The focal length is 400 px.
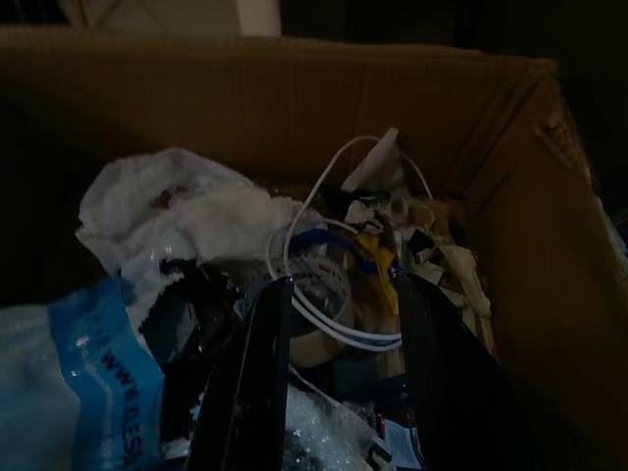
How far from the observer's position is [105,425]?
0.787 feet

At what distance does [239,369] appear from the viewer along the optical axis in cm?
7.3

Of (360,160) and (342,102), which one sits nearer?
(342,102)

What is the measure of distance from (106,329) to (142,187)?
4.76 inches

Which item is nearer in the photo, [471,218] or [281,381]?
[281,381]

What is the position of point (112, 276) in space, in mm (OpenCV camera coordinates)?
(-154, 34, 300)

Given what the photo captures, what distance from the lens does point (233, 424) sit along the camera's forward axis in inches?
2.51

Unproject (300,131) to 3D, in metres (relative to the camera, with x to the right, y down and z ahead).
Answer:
(-0.013, -0.087, 0.348)

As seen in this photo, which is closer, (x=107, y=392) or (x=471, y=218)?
(x=107, y=392)

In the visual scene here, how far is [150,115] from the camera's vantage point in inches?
13.32

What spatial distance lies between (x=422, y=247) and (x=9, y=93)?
369mm

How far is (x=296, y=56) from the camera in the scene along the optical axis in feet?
0.946

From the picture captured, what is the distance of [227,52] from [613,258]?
0.945ft

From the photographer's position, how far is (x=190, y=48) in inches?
11.36

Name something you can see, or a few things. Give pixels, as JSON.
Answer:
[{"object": "white cable", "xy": [287, 247]}]

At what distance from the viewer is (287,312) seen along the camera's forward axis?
93 millimetres

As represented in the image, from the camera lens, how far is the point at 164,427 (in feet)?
0.776

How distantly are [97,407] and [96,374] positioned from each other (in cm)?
2.1
